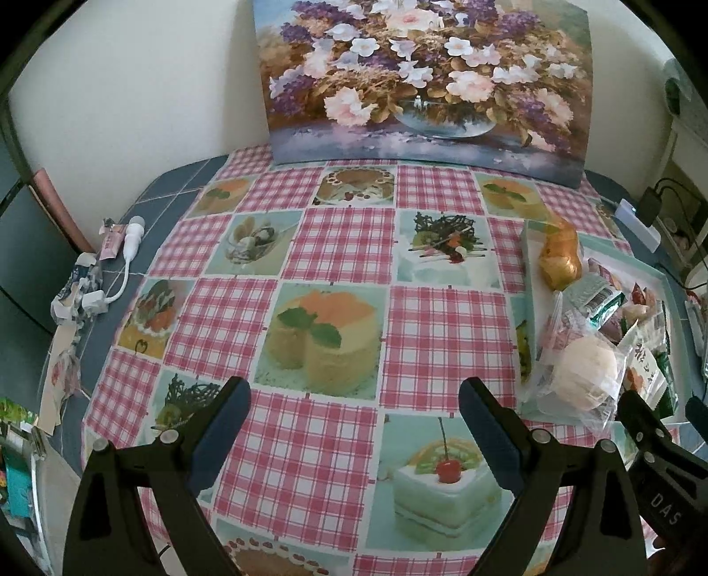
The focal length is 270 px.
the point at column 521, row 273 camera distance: 266 mm
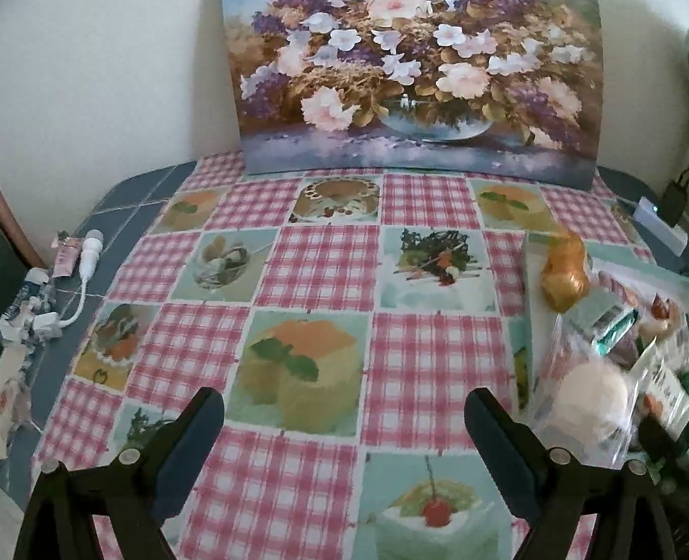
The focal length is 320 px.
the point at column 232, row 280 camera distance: 341 mm
